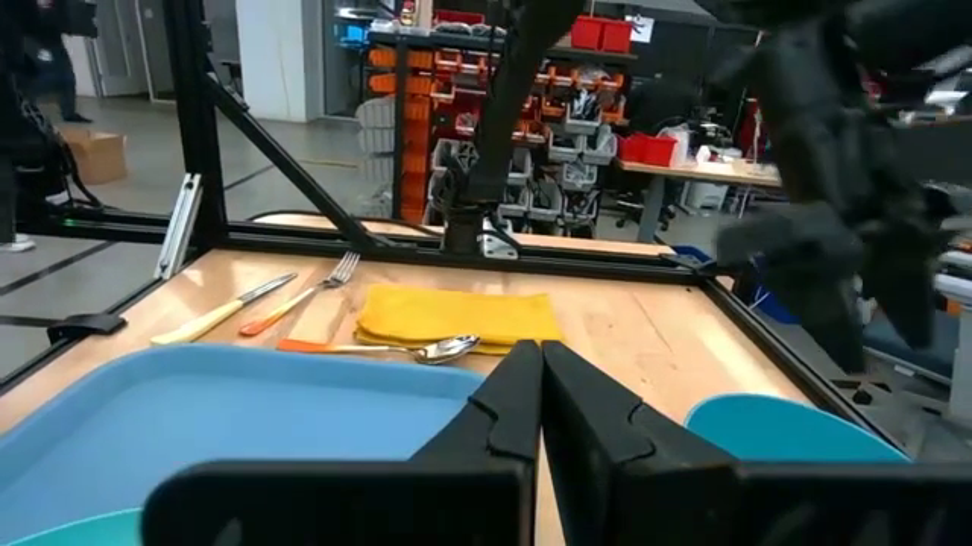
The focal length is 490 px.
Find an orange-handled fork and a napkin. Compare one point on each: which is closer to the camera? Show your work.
Orange-handled fork: pixel (339, 278), depth ≈ 63.8 cm
Napkin: pixel (410, 317), depth ≈ 55.7 cm
Compare the depths: 55.7 < 63.8
Closer to the camera: napkin
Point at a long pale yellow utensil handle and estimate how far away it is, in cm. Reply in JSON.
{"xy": [254, 326], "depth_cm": 51.1}
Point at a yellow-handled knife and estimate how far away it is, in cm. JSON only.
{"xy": [204, 323], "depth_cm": 49.9}
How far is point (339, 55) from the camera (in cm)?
475.5
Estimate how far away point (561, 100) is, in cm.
232.8
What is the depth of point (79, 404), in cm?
36.5
